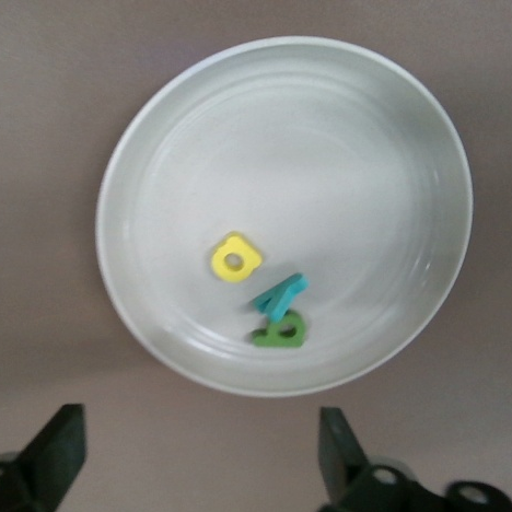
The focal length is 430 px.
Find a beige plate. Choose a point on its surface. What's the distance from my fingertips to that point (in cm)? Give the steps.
Where the fingertips would meet: at (205, 418), depth ≈ 16.4 cm
Beige plate: at (395, 142), depth ≈ 21.9 cm
Ahead = object depth - fingertip depth = 21.9 - 16.4 = 5.5 cm
Right of the fingertips ≈ 9.5 cm
Down from the fingertips ≈ -12.3 cm
Total distance = √(ahead² + right² + down²) = √(5.5² + 9.5² + (-12.3)²) = 16.5 cm
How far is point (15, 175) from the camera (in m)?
0.226
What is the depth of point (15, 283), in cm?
25.0
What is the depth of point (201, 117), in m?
0.212
